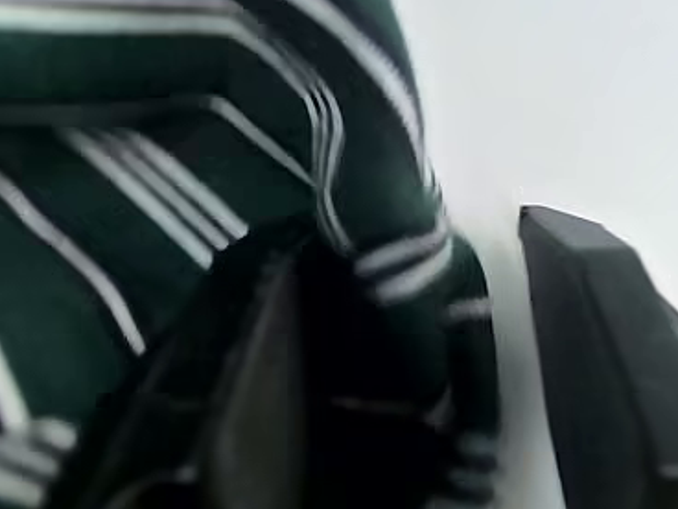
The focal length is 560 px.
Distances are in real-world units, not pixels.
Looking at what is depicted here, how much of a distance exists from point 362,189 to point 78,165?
0.172 ft

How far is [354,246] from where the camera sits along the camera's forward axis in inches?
3.04

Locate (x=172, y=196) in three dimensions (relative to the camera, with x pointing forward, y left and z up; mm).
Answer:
(97, 27, 10)

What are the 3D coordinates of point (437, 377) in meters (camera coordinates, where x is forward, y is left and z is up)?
(0.081, -0.014, -0.018)

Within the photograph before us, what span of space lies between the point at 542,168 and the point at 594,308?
0.051 metres

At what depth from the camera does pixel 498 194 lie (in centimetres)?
10.2

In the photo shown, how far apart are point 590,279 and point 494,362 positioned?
0.079ft

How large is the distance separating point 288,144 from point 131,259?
31 millimetres

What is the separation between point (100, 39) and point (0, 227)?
3.4 cm

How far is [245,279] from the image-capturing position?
7.0 centimetres

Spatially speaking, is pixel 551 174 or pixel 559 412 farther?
pixel 551 174

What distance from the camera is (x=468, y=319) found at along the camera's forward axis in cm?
8.4

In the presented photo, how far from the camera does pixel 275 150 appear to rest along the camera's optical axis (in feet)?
0.325

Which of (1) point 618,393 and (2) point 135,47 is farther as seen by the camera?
(2) point 135,47

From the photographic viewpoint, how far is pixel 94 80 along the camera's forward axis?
0.318 feet

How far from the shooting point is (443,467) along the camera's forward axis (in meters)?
0.080

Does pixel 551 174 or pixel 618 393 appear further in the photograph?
pixel 551 174

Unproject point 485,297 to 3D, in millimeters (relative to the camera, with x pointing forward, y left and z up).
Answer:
(85, -23, -7)

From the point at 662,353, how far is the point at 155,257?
2.91 inches

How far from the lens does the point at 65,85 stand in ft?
0.317

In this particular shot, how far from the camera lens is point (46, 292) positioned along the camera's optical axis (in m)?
0.092
